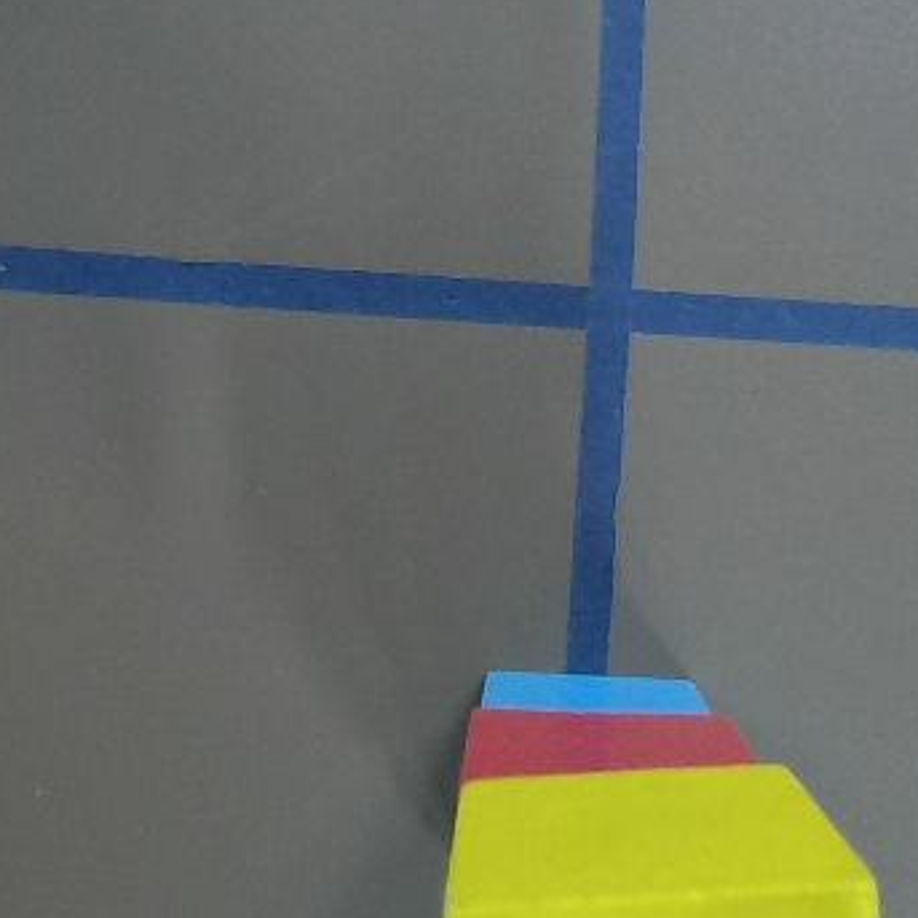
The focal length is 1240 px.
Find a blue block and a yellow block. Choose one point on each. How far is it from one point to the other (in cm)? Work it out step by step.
Blue block: at (517, 691), depth: about 27.4 cm
Yellow block: at (649, 908), depth: about 15.6 cm
Offset across the image: about 2.5 cm
Depth offset = 27.4 - 15.6 = 11.8 cm
Straight-line distance = sqrt(offset across the image^2 + depth offset^2) = sqrt(2.5^2 + 11.8^2) = 12.1 cm
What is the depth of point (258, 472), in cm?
28.4
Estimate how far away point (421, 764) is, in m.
0.29
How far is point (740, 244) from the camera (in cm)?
28.8
